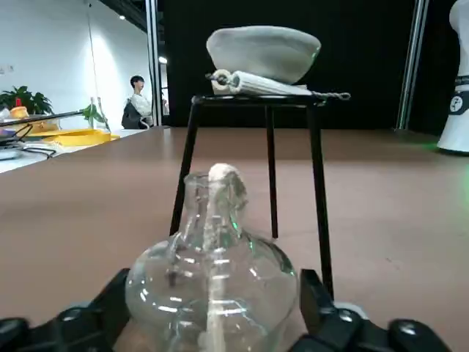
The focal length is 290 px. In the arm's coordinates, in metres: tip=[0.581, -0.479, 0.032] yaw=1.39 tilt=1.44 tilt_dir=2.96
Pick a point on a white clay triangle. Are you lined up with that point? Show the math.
White clay triangle: pixel (256, 83)
Where the gripper would land if lowered vertically: (222, 323)
Error right in the picture: about 0.020 m
Error up in the picture: about 0.012 m
Picture right, in the arm's axes = (cos(yaw), sin(yaw)) = (cos(1.39), sin(1.39)) = (0.180, 0.984)
Picture up, in the arm's axes = (-sin(yaw), cos(yaw)) = (-0.984, 0.180)
Move = error right * picture right + error up * picture up = 0.020 * (0.180, 0.984) + 0.012 * (-0.984, 0.180) = (-0.008, 0.022) m
New position = tip + move = (0.581, -0.479) + (-0.008, 0.022) = (0.573, -0.457) m
Length of the move = sqrt((-0.008)^2 + 0.022^2) = 0.023 m
Lined up (within 0.02 m)? 0.023 >= 0.02, so no
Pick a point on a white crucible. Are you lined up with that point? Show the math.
White crucible: pixel (263, 51)
Where the gripper would land if lowered vertically: (222, 323)
Error right in the picture: about 0.023 m
Error up in the picture: about 0.016 m
Picture right, in the arm's axes = (cos(yaw), sin(yaw)) = (cos(1.39), sin(1.39)) = (0.180, 0.984)
Picture up, in the arm's axes = (-sin(yaw), cos(yaw)) = (-0.984, 0.180)
Move = error right * picture right + error up * picture up = 0.023 * (0.180, 0.984) + 0.016 * (-0.984, 0.180) = (-0.012, 0.026) m
New position = tip + move = (0.581, -0.479) + (-0.012, 0.026) = (0.569, -0.453) m
Length of the move = sqrt((-0.012)^2 + 0.026^2) = 0.029 m
Lined up (within 0.02 m)? 0.029 >= 0.02, so no
